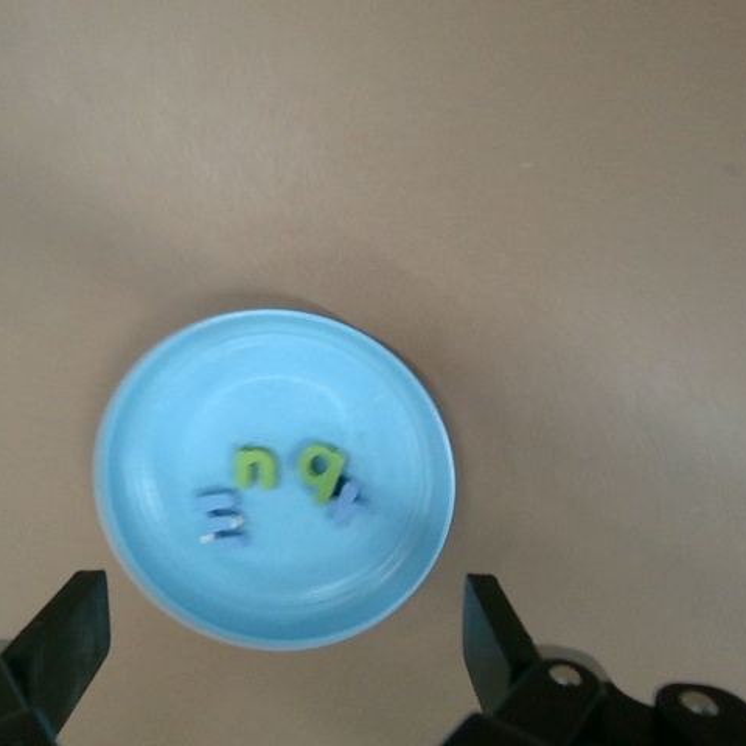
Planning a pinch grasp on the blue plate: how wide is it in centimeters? Roughly 19.9 centimeters.
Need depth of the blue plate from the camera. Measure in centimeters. 34.3 centimeters from the camera.
